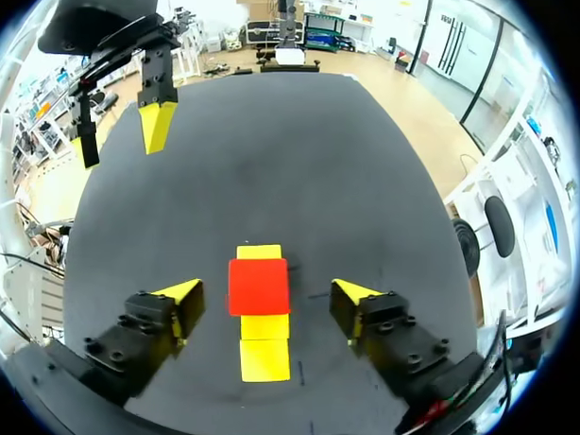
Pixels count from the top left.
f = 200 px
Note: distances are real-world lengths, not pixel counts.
Q1. How far is the spot at [131, 82] from the spot at [297, 277]? No need to be exact.
A1. around 424 cm

Q2. How far is the spot at [141, 143] from the spot at [170, 187]? No need to be exact.
A2. around 16 cm

Q3. How far is the spot at [152, 217] from the spot at [191, 192]? No need to be exact.
A3. around 7 cm

Q4. Is the spot at [144, 217] in excess of 60 cm from the lens?
A4. no

Q5. By what amount is the spot at [131, 82] deeper than the spot at [152, 217]? No need to be exact.
A5. around 188 cm

Q6. What is the depth value of the spot at [297, 277]? No need to be exact.
A6. around 21 cm

